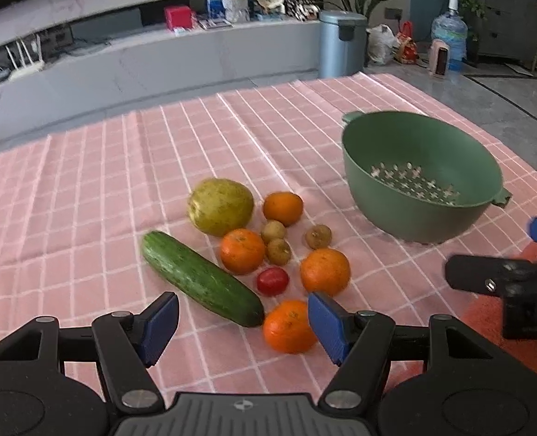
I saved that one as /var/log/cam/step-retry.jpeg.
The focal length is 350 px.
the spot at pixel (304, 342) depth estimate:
0.255 metres
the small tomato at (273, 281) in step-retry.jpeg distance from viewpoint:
0.304 metres
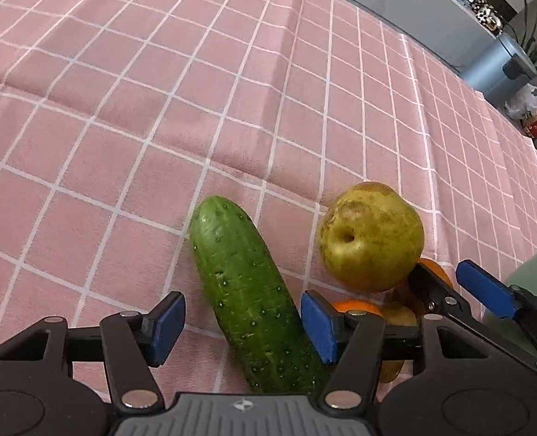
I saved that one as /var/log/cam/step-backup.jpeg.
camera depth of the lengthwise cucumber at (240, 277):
0.155 metres
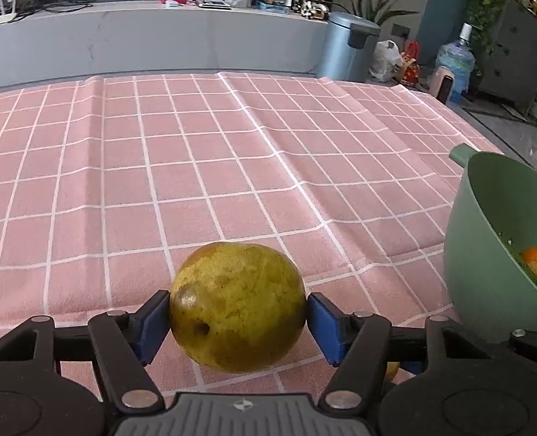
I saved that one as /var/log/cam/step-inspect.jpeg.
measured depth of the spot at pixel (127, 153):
0.279 metres
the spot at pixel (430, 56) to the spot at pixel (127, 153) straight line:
2.634 metres
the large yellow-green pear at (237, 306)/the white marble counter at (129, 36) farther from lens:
the white marble counter
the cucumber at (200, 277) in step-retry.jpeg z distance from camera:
0.289 metres
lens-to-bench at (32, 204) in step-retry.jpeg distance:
0.412 metres
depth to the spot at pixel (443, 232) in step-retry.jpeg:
0.318 metres
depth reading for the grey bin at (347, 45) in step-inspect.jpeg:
1.348 metres
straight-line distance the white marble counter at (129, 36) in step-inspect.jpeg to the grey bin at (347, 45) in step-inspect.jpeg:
0.953 metres
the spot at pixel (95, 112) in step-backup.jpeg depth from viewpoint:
0.190 metres
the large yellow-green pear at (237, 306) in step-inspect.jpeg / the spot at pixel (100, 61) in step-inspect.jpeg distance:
1.561 metres
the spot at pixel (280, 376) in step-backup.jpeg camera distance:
0.135 metres
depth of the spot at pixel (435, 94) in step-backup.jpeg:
0.385 metres
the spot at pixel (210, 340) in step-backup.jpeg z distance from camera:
0.169 metres
